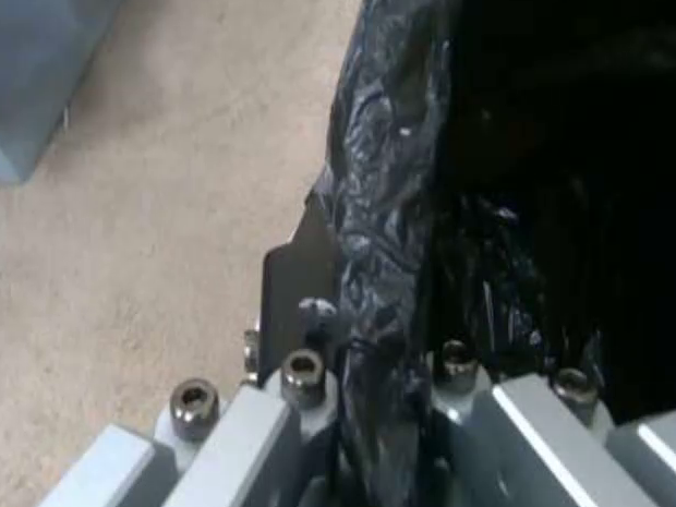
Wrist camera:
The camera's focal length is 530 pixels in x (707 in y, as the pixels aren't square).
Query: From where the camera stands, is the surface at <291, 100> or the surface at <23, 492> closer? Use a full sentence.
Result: The surface at <291, 100> and the surface at <23, 492> differ in depth, and the closer of them is the surface at <23, 492>.
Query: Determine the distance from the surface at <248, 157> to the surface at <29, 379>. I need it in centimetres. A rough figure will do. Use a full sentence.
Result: Measured in 3D, the distance from the surface at <248, 157> to the surface at <29, 379> is 26 centimeters.
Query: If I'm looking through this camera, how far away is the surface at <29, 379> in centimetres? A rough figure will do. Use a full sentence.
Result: The surface at <29, 379> has a depth from the camera of 45 centimeters.
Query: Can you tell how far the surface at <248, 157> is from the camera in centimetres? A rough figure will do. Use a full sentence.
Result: The z-distance from the camera to the surface at <248, 157> is 55 centimeters.
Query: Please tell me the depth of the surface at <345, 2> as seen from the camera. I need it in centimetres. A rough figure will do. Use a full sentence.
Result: Seen from the camera, the surface at <345, 2> lies at a depth of 64 centimeters.
